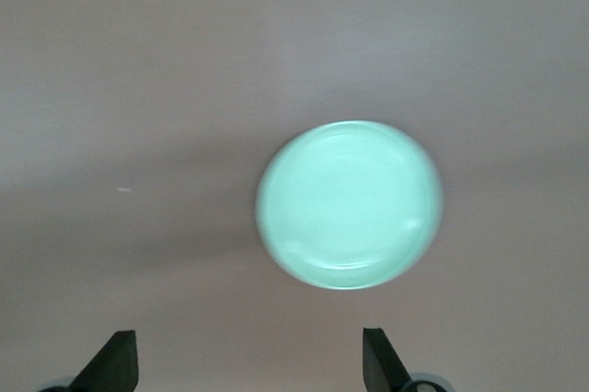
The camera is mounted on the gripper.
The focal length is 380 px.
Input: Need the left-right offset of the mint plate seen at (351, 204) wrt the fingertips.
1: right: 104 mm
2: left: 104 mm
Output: 1: right: 104 mm
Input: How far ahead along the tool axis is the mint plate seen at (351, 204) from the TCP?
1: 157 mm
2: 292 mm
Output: 2: 292 mm
